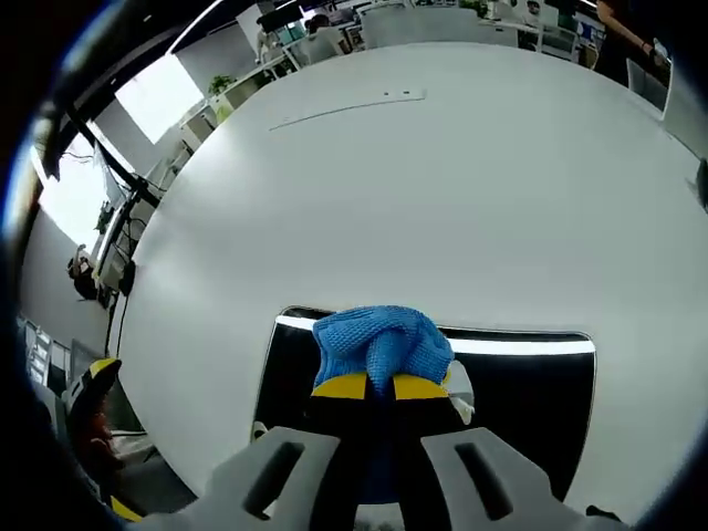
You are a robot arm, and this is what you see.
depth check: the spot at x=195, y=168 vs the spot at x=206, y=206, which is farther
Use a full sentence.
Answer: Ranking the spot at x=195, y=168 and the spot at x=206, y=206 by depth, the farther comes out as the spot at x=195, y=168.
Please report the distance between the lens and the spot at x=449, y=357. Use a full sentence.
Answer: The depth of the spot at x=449, y=357 is 108mm.
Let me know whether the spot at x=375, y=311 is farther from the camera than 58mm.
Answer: yes
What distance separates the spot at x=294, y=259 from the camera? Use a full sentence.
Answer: The spot at x=294, y=259 lies at roughly 198mm from the camera.
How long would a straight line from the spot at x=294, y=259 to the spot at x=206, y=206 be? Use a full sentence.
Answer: The Euclidean distance from the spot at x=294, y=259 to the spot at x=206, y=206 measures 249mm.
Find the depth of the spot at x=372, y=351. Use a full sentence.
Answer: The distance from the camera to the spot at x=372, y=351 is 102mm.
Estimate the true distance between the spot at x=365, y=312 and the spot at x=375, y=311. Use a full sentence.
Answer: The direct distance between the spot at x=365, y=312 and the spot at x=375, y=311 works out to 5mm.
